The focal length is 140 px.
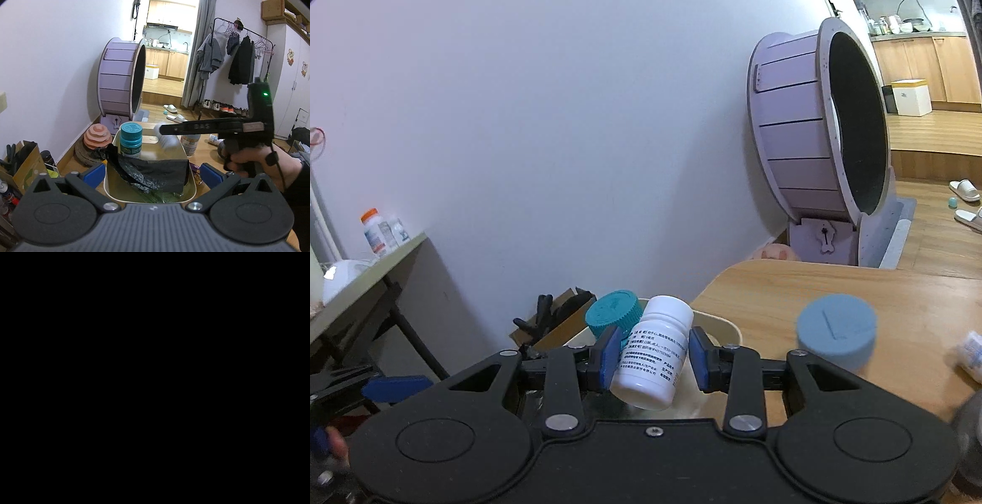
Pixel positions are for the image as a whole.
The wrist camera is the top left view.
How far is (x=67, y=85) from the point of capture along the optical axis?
2.671 feet

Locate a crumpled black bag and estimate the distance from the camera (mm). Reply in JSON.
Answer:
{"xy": [153, 172], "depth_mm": 230}

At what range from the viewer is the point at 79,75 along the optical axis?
92.7cm

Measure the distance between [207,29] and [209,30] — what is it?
4.0cm

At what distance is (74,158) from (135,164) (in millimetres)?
926

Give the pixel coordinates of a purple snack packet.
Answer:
[195, 169]

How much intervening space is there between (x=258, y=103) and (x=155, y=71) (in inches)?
130.37

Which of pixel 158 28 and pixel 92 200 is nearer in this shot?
pixel 92 200

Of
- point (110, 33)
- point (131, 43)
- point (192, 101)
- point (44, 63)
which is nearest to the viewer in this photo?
point (44, 63)

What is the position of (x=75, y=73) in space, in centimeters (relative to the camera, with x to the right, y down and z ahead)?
(-55.1, -40.5, 86.8)

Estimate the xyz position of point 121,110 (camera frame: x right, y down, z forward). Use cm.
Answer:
(-26.5, -16.2, 118.0)

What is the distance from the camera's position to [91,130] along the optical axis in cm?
102.5

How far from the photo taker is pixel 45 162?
580 mm

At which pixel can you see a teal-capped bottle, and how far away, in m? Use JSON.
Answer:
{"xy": [131, 140], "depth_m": 0.287}

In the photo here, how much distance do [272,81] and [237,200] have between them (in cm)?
237.4

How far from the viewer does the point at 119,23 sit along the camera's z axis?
135.9 centimetres

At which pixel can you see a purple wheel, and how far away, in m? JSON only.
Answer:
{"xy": [124, 81], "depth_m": 1.013}

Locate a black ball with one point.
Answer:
(220, 150)

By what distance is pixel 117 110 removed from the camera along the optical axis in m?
1.19

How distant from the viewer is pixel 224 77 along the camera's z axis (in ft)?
6.27

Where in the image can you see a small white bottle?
(214,138)

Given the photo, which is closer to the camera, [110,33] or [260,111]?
[260,111]

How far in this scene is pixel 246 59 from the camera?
4.531 ft
